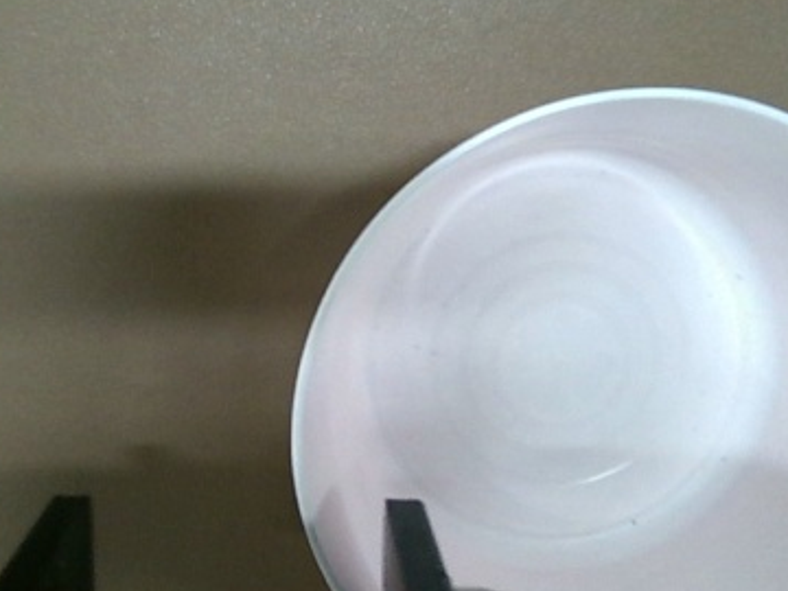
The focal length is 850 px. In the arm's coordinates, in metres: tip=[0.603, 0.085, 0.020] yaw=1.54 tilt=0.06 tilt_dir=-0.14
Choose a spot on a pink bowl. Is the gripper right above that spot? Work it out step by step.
Pink bowl: pixel (633, 386)
Spot straight below the gripper: (244, 473)
Gap right in the picture ≈ 0.086 m
Gap up in the picture ≈ 0.020 m
Picture right, in the arm's axes = (cos(yaw), sin(yaw)) = (cos(1.54), sin(1.54)) = (0.031, 1.000)
Picture up, in the arm's axes = (-sin(yaw), cos(yaw)) = (-1.000, 0.031)
Move = gap right × picture right + gap up × picture up = 0.086 × (0.031, 1.000) + 0.020 × (-1.000, 0.031) = (-0.017, 0.087) m
Target = tip + move = (0.603, 0.085) + (-0.017, 0.087) = (0.586, 0.172) m
Length of the move = √((-0.017)² + 0.087²) = 0.089 m
Lined up (within 0.02 m)? 0.089 ≥ 0.02, so no
